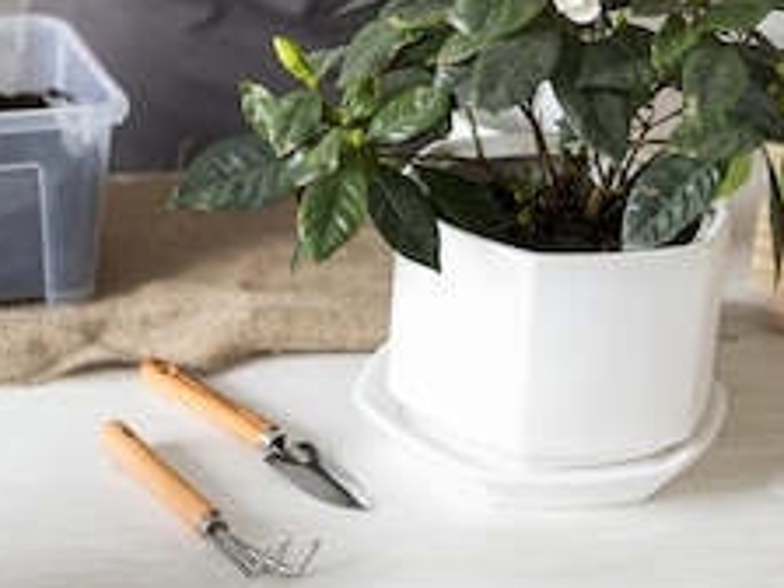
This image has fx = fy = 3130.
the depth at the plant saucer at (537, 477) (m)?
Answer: 1.81 metres.
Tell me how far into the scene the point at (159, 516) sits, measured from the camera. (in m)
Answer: 1.81 metres.
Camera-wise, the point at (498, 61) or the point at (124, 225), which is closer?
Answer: The point at (498, 61).
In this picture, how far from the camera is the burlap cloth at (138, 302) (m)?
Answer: 2.03 metres.
